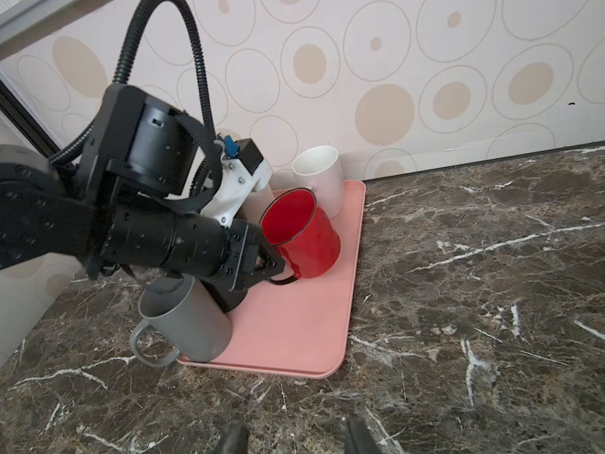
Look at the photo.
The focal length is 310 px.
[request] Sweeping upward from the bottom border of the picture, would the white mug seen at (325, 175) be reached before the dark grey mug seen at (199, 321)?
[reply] no
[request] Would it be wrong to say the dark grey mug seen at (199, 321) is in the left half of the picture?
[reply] no
